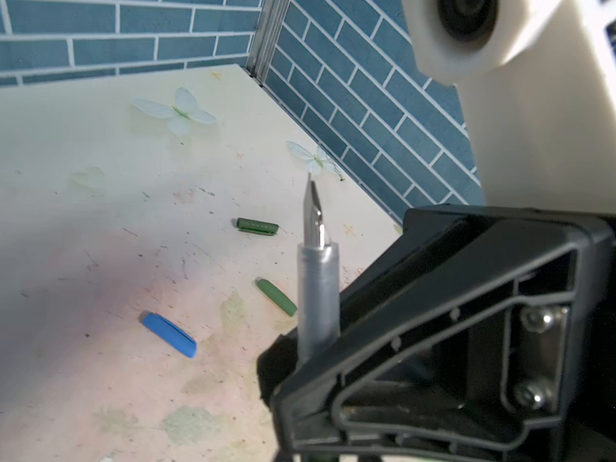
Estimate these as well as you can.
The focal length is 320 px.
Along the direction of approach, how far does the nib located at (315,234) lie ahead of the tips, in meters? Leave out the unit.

0.011

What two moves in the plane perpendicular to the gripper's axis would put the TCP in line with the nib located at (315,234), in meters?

left by 0.001, then up by 0.060

